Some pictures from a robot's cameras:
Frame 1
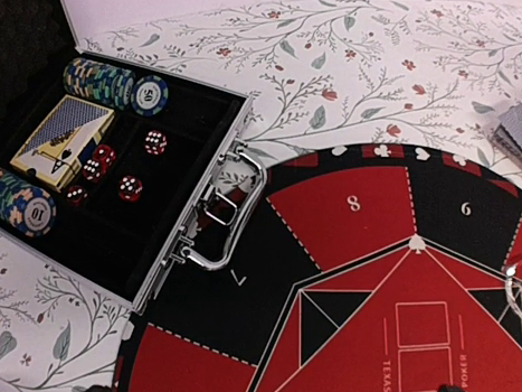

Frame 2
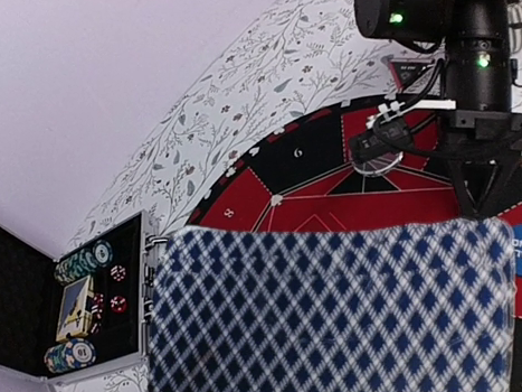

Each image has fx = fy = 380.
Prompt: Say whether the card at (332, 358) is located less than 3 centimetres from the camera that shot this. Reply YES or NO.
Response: NO

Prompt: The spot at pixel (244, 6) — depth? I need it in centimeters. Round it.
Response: About 70 centimetres

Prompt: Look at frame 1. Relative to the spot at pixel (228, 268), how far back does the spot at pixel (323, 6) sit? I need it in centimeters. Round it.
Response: About 16 centimetres

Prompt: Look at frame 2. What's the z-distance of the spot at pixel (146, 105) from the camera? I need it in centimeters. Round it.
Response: About 65 centimetres

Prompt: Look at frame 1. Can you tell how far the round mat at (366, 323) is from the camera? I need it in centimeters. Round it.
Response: About 27 centimetres

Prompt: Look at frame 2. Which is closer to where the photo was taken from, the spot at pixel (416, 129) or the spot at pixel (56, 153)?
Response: The spot at pixel (416, 129)

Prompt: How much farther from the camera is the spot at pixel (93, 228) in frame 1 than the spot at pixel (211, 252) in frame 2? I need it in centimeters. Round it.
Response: 21 centimetres

